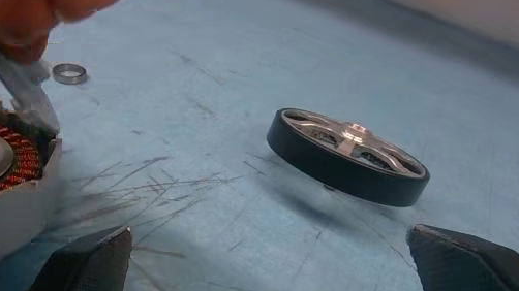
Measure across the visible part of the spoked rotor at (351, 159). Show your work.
True size ≈ 7.9 cm
Edges: (272, 120), (419, 193)
Size in pixels = √((419 − 272)² + (193 − 120)²) = 164 px
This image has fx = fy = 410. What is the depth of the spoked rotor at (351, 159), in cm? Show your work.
Depth = focal length × true size / size in pixels = 410 × 7.9 / 164 = 19.8 cm
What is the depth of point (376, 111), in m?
0.313
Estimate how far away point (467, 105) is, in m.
0.367
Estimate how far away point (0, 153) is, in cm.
14.9
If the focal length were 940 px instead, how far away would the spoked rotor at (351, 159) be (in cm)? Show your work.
Depth = focal length × true size / size in pixels = 940 × 7.9 / 164 = 45.3 cm
